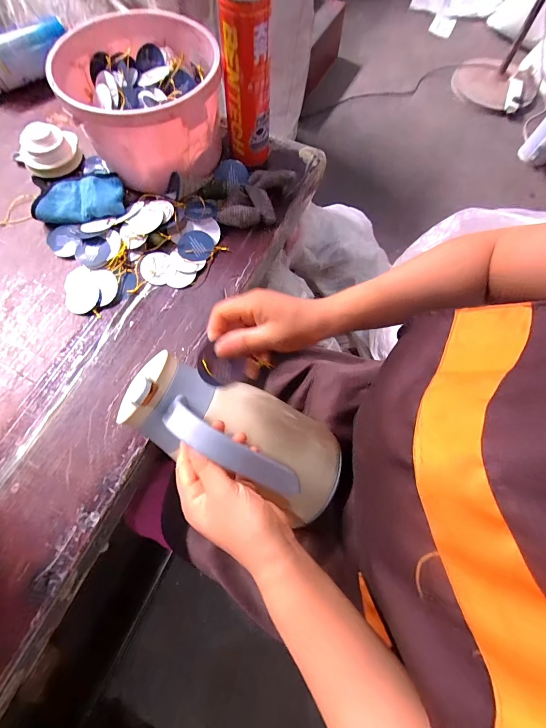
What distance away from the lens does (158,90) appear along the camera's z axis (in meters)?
0.467

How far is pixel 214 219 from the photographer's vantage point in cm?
48.1

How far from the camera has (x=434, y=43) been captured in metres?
1.336

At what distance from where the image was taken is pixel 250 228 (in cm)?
49.3

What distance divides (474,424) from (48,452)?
0.432m

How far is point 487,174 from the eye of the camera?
1398mm

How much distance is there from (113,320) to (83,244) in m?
0.130

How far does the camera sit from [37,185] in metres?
0.509

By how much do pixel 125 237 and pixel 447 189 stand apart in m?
1.508

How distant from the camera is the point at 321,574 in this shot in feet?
0.858

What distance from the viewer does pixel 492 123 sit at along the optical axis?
137.3 cm

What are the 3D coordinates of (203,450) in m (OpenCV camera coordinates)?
(-0.058, 0.073, 0.267)

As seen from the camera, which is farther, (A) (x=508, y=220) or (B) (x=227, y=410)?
(A) (x=508, y=220)

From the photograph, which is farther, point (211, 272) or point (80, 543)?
point (211, 272)

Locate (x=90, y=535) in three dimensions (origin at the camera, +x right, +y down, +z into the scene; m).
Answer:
(-0.199, 0.187, 0.346)

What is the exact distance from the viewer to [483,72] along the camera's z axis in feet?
4.351

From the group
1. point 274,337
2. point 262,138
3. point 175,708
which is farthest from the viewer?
point 175,708

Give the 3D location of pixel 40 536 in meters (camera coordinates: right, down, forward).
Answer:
(-0.253, 0.188, 0.346)

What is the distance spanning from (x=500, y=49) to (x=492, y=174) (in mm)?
499

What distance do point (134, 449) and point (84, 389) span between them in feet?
0.338

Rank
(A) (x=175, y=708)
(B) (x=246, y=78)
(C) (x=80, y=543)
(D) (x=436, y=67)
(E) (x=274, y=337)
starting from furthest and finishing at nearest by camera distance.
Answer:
(D) (x=436, y=67) > (A) (x=175, y=708) > (B) (x=246, y=78) > (C) (x=80, y=543) > (E) (x=274, y=337)

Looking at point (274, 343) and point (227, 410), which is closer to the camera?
point (274, 343)

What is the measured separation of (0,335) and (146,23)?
0.491 meters
